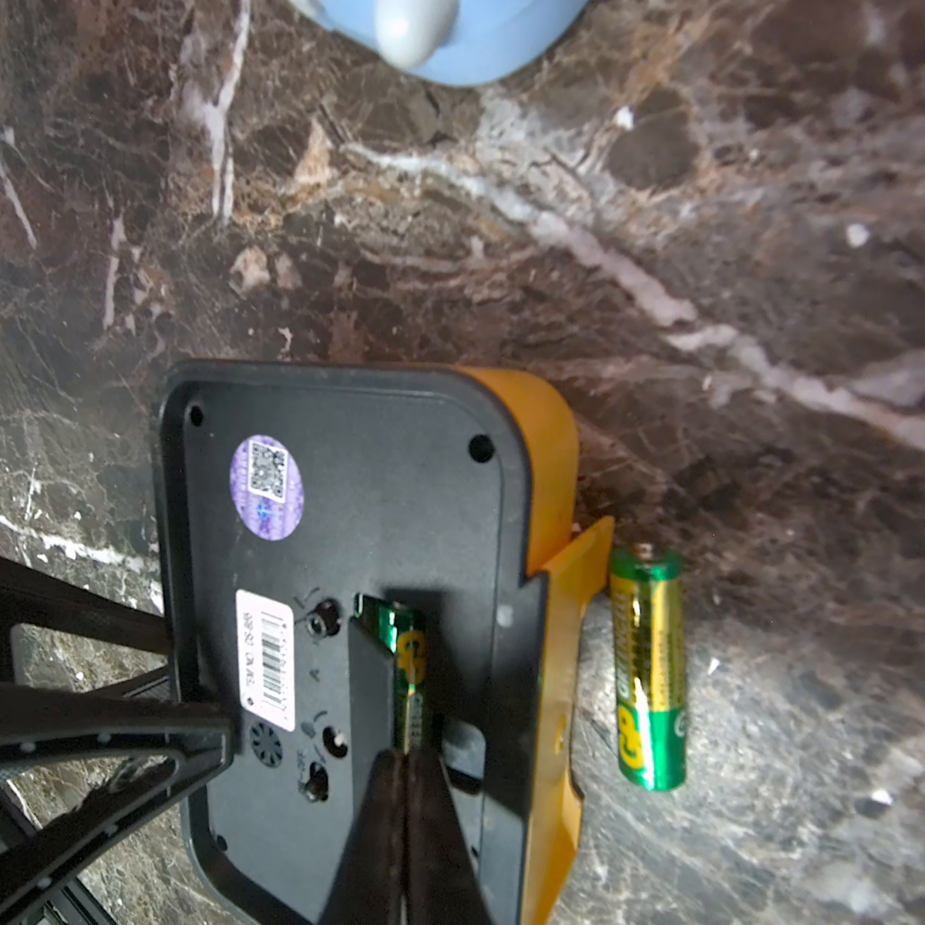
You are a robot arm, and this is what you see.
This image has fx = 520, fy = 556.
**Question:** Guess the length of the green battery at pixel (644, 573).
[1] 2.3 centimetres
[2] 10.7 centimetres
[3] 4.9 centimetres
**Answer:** [3]

